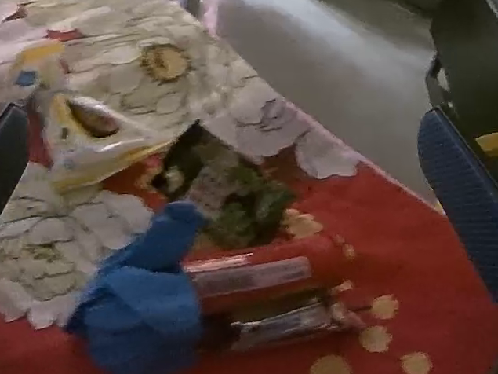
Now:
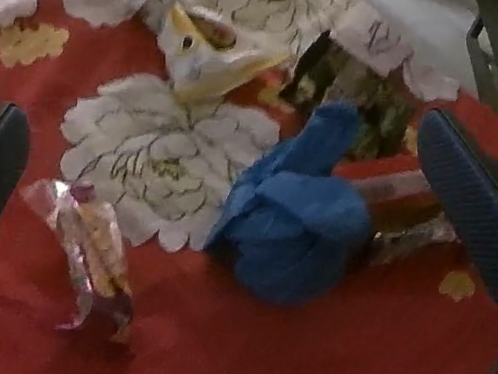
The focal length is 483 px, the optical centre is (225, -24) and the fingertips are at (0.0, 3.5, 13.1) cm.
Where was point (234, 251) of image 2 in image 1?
[84, 335]
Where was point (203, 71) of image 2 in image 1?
[76, 162]
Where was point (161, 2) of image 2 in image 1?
[47, 92]
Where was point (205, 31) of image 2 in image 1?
[85, 120]
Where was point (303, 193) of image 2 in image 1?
[141, 288]
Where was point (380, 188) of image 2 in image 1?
[239, 279]
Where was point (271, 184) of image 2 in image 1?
[115, 276]
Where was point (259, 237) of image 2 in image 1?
[103, 325]
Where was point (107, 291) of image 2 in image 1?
out of view
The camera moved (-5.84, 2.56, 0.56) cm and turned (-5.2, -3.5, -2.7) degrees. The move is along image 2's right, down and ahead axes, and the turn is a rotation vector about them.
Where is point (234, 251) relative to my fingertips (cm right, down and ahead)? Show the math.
In image 1: (84, 335)
Lens distortion: too large to triangulate
Estimated depth ≈ 18.2 cm
Right of the camera ≈ 0.4 cm
Down from the camera ≈ 11.7 cm
From the fingertips = (right, down, depth) − fingertips = (0.4, 11.7, 18.2) − (0.0, 3.5, 13.1) = (0.4, 8.2, 5.1) cm
Between the fingers? no
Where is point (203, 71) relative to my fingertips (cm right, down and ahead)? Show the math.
In image 1: (76, 162)
Lens distortion: too large to triangulate
Estimated depth ≈ 25.2 cm
Right of the camera = (x − centre x) × depth ÷ focal length = (203 − 225) × 25.2 ÷ 483 = -1.1 cm
Down from the camera = (y − centre y) × depth ÷ focal length = (71 − (-24)) × 25.2 ÷ 483 = 5.0 cm
From the fingertips = (right, down, depth) − fingertips = (-1.1, 5.0, 25.2) − (0.0, 3.5, 13.1) = (-1.1, 1.5, 12.1) cm
Between the fingers? no
